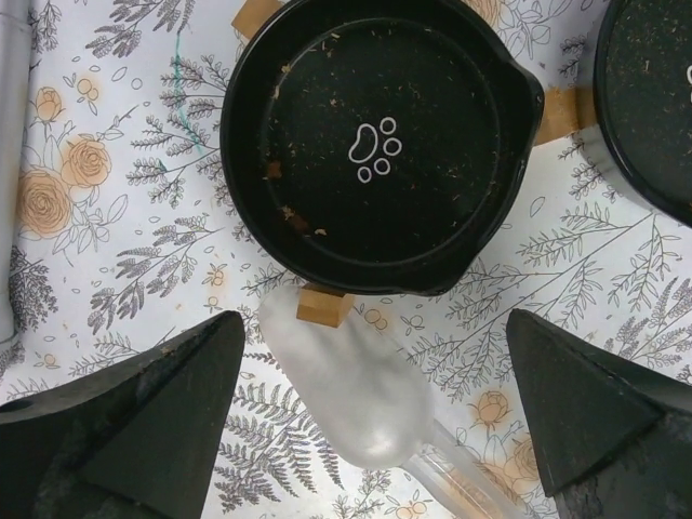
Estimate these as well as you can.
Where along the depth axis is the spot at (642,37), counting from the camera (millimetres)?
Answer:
Roughly 177 mm.
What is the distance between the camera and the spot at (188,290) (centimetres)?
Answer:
28.1 cm or so.
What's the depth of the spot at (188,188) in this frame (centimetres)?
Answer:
It's roughly 27.0 cm from the lens.
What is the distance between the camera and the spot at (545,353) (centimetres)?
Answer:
Roughly 11.5 cm.
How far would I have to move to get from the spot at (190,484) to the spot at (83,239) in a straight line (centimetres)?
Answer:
Just about 22.5 cm.
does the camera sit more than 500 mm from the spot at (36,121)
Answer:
No.
